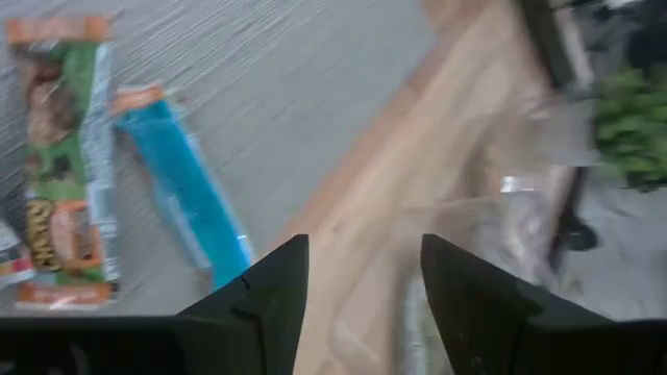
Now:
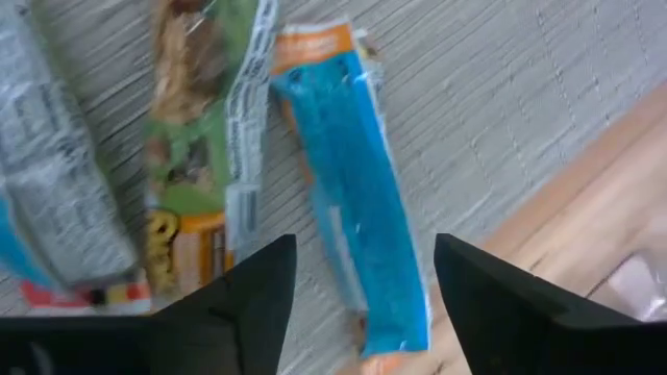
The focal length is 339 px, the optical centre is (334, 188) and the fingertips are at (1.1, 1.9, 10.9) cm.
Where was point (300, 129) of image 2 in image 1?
[137, 149]
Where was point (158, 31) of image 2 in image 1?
[26, 95]
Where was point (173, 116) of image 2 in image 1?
[43, 141]
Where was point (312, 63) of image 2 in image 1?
[138, 109]
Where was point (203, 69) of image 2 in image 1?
[62, 113]
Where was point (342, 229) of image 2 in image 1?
[181, 212]
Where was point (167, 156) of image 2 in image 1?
[40, 165]
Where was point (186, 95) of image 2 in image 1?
[50, 129]
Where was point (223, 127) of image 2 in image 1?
[79, 148]
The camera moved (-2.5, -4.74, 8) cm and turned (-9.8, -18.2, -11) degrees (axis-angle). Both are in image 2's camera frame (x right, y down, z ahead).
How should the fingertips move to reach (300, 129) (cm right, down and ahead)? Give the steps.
In image 1: (137, 149)
Lens distortion: small
Corrected for the turn = (137, 149) rotated by (9.8, 18.2, 11) degrees = (272, 72)
Parallax in y = 72 - 129 = -57 px
Pixels from centre = 72 - 188 = -116 px
Depth = (focal length * move down - pixels from centre * move ahead) / parallax = (339 * (-4.74) - (-116) * 8) / (-57) = (-1606.86 - (-928)) / (-57) = -678.86 / (-57) = 11.9 cm
Right of the camera = (x - centre x) * depth / focal length = (300 - 334) * 11.9 / 339 = -1.2 cm
Down from the camera = (y - centre y) * depth / focal length = (129 - 188) * 11.9 / 339 = -2.1 cm
From the fingertips = (right, down, depth) - fingertips = (-1.2, -2.1, 11.9) - (1.1, 1.9, 10.9) = (-2.3, -4.0, 1.0) cm
Would closing now pinch that exact spot? no
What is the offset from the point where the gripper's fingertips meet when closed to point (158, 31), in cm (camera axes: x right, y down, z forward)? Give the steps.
In image 1: (26, 95)
Lens distortion: small, but the parallax is too slight for a reliable depth
Depth: about 9.0 cm
Right of the camera = (x - centre x) * depth / focal length = (158 - 334) * 9.0 / 339 = -4.7 cm
Down from the camera = (y - centre y) * depth / focal length = (31 - 188) * 9.0 / 339 = -4.2 cm
From the fingertips = (right, down, depth) - fingertips = (-4.7, -4.2, 9.0) - (1.1, 1.9, 10.9) = (-5.8, -6.1, -1.9) cm
Would closing now pinch that exact spot? no
